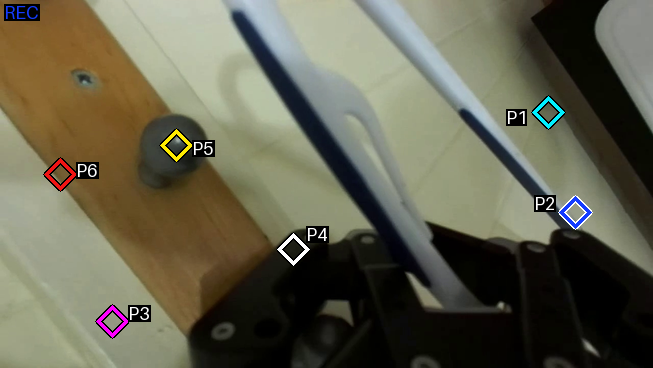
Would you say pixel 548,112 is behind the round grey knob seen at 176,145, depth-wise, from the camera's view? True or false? true
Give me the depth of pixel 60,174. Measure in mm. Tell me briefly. Close to 124mm.
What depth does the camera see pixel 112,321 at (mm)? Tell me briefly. Roughly 122mm from the viewpoint.
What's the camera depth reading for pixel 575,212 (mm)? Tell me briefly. The camera is 509mm from pixel 575,212.
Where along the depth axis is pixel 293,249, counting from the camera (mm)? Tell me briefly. Approximately 121mm.
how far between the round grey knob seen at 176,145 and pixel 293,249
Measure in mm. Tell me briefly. Around 48mm.
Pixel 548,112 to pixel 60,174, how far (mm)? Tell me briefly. 665mm
